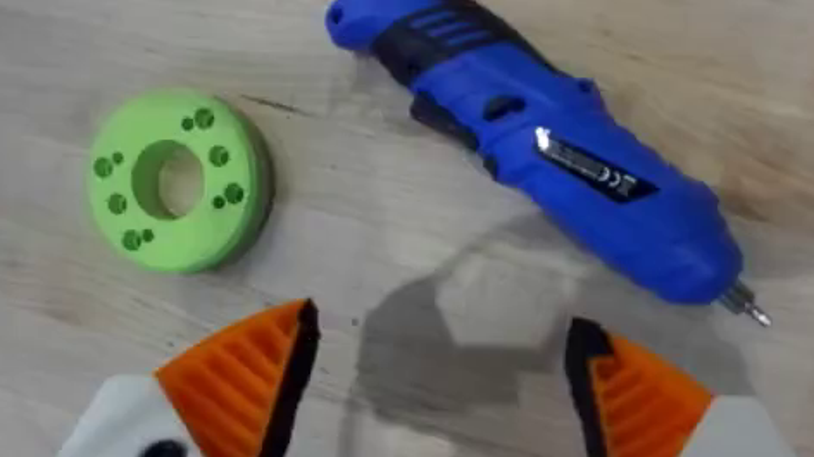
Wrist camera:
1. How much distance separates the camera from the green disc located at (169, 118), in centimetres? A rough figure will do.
roughly 30 cm
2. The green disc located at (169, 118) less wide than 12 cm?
yes
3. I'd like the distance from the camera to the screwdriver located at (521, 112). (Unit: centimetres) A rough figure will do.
roughly 25 cm
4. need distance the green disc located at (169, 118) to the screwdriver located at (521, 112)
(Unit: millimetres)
roughly 167 mm
